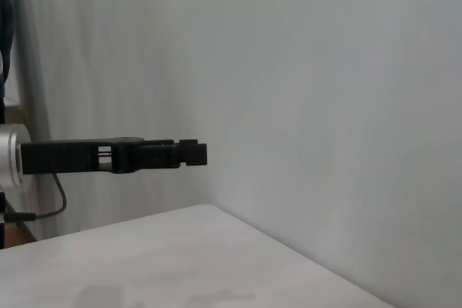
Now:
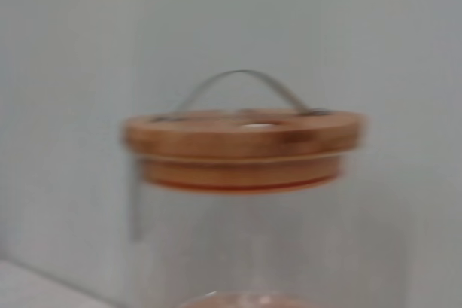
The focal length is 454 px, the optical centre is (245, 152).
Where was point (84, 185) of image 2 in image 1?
[318, 129]
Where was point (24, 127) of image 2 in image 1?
[254, 61]
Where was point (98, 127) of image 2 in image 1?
[348, 62]
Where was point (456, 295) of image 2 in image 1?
out of view
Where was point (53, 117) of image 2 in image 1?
[290, 50]
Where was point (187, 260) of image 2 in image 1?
[456, 235]
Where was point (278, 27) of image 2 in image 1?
out of view
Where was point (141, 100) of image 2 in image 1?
[419, 27]
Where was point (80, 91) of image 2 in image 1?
[332, 18]
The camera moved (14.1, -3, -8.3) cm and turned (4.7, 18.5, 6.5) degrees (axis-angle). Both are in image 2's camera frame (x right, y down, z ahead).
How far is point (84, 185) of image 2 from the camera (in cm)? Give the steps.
In image 1: (318, 129)
Lens distortion: small
Without the rotation = (318, 129) rotated by (-4.7, -18.5, -6.5) degrees = (169, 167)
Parallax in x = 169 − 84 = 85 px
Pixels from centre = 169 − 245 = -76 px
Depth = (focal length × move right − pixels from centre × move ahead) ÷ parallax = (454 × 14.1 − (-76) × (-8.3)) ÷ 85 = (6401.4 − 630.8) ÷ 85 = 5770.6 ÷ 85 = 67.9 cm
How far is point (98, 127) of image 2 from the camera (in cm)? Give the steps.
In image 1: (348, 62)
Lens distortion: small
Without the rotation = (348, 62) rotated by (-4.7, -18.5, -6.5) degrees = (191, 99)
Parallax in x = 191 − 98 = 93 px
Pixels from centre = 191 − 245 = -54 px
Depth = (focal length × move right − pixels from centre × move ahead) ÷ parallax = (454 × 14.1 − (-54) × (-8.3)) ÷ 93 = (6401.4 − 448.2) ÷ 93 = 5953.2 ÷ 93 = 64.0 cm
